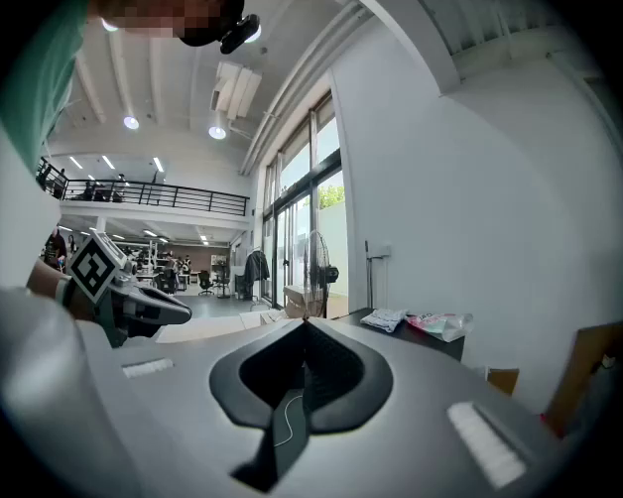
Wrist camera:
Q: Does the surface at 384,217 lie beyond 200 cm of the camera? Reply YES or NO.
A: NO
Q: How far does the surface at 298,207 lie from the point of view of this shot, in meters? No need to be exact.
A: about 2.96 m
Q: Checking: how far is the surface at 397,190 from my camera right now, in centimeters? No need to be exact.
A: about 106 cm
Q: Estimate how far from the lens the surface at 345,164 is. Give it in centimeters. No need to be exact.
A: about 148 cm
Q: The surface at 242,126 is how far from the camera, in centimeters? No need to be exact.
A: about 368 cm
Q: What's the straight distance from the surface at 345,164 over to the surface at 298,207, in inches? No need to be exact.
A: about 63 in
